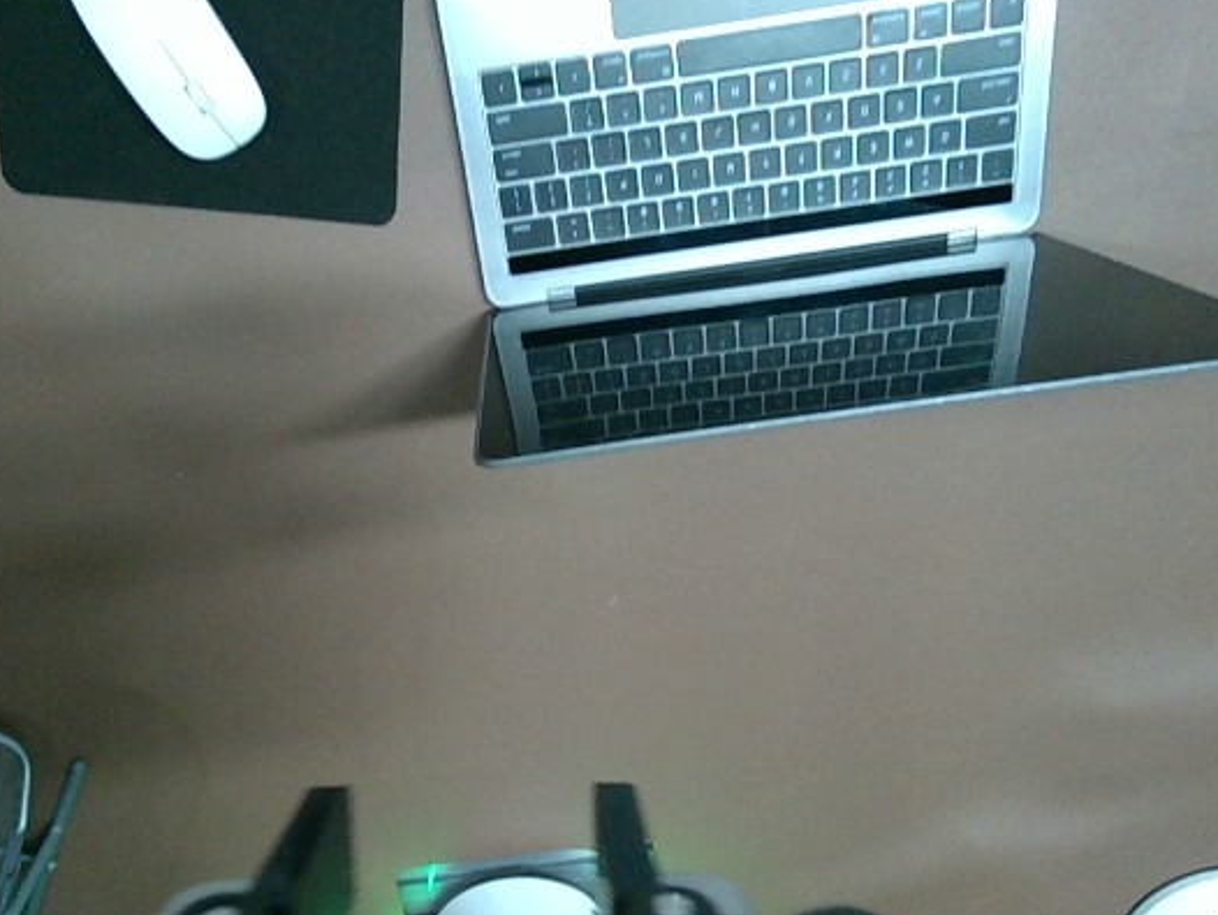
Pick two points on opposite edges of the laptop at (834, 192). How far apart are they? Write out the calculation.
Actual size: about 30.6 cm
Edge pixels: (468, 192), (1040, 192)
Size in pixels = 1040 - 468 = 572 px
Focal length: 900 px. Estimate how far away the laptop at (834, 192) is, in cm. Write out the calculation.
Distance from the camera = focal length * actual size / size in pixels = 900 * 30.6 / 572 = 48.1 cm
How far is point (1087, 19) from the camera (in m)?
0.447
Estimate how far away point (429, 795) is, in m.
0.640
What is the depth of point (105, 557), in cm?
55.9
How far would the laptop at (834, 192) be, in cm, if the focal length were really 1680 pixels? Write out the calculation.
Distance from the camera = focal length * actual size / size in pixels = 1680 * 30.6 / 572 = 89.9 cm
